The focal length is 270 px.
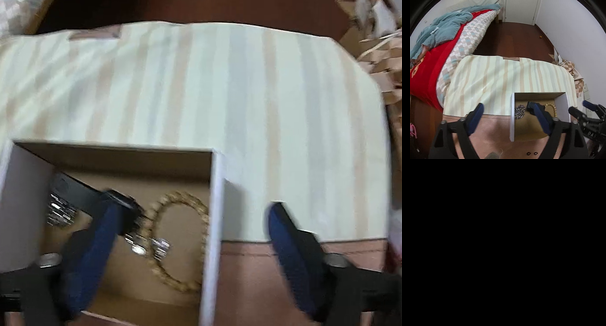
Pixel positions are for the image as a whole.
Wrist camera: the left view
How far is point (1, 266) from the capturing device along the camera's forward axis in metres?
0.17

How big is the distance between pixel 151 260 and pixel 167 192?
0.06 meters

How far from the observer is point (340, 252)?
20.9cm

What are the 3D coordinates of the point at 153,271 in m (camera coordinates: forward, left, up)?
(0.216, 0.039, -0.094)

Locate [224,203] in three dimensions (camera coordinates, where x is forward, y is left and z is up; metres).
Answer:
(0.233, -0.021, -0.036)

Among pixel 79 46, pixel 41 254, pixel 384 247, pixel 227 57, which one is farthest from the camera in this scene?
pixel 79 46

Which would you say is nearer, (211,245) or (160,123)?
(211,245)

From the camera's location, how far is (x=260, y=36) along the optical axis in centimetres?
27.8

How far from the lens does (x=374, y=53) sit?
0.49 m

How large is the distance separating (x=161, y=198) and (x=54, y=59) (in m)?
0.23

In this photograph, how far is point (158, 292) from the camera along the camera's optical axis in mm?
214

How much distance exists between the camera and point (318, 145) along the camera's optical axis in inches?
9.30

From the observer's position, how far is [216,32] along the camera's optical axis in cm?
28.6

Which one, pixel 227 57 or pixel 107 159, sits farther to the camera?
pixel 227 57

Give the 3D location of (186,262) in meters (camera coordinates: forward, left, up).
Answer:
(0.219, 0.012, -0.085)

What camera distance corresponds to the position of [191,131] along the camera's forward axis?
0.837 feet

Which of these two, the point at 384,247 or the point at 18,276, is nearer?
the point at 18,276

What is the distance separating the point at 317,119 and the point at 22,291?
25.7cm

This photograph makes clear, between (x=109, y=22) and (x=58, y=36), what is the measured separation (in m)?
0.71

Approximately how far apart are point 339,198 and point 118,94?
9.56 inches

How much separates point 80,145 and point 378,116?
275 millimetres

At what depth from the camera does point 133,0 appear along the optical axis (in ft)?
3.06

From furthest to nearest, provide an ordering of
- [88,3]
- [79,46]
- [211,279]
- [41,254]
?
[88,3] → [79,46] → [41,254] → [211,279]
